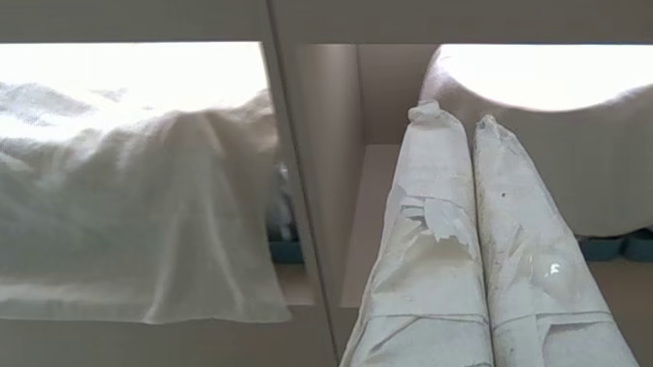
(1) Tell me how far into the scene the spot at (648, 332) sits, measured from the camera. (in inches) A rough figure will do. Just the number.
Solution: 31
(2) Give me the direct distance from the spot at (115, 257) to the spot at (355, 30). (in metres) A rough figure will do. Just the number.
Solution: 0.51
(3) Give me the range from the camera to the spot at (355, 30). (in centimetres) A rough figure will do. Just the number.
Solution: 56
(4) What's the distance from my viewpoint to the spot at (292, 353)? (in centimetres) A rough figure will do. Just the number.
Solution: 92
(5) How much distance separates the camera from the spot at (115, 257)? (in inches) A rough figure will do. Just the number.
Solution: 35
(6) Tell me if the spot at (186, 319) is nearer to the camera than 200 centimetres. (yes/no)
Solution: Yes
